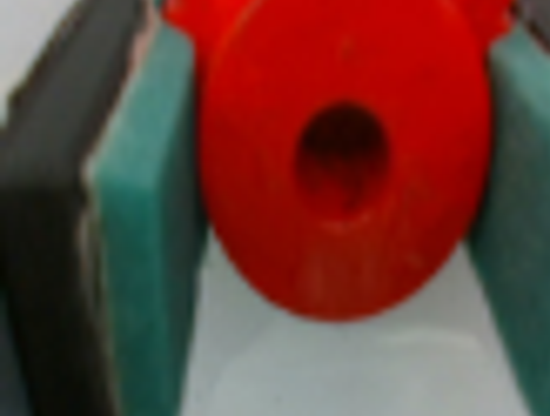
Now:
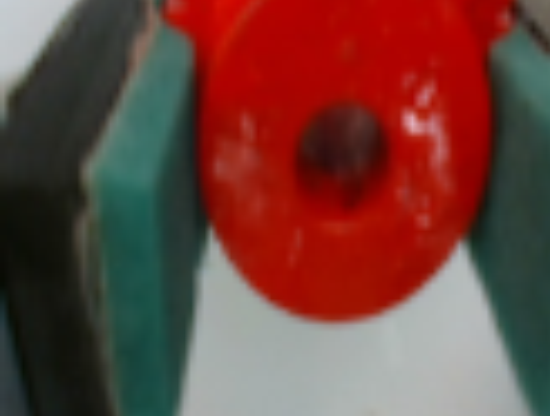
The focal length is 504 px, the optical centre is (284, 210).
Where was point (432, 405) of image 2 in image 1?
out of view
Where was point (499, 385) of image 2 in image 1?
out of view
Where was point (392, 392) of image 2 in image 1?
out of view
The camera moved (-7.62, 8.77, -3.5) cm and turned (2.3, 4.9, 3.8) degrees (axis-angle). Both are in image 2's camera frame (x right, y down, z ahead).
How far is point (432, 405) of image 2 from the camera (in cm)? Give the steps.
Same point in image 1: out of view, so can't triangulate
Estimated depth ≈ 37.8 cm
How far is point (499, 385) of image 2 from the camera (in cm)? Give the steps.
Same point in image 1: out of view, so can't triangulate
Estimated depth ≈ 37.7 cm
